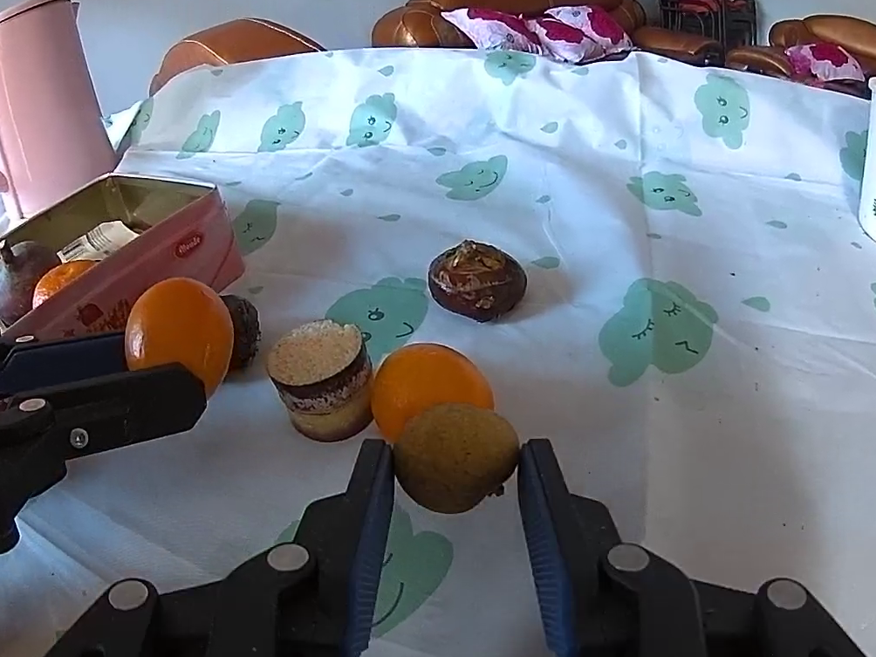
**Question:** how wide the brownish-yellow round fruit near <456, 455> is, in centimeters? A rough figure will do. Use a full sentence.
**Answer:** The width across the brownish-yellow round fruit near <456, 455> works out to 3 cm.

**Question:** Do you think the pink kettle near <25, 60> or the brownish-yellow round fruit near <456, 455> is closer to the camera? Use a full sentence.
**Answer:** Between the pink kettle near <25, 60> and the brownish-yellow round fruit near <456, 455>, the one closer to the camera is the brownish-yellow round fruit.

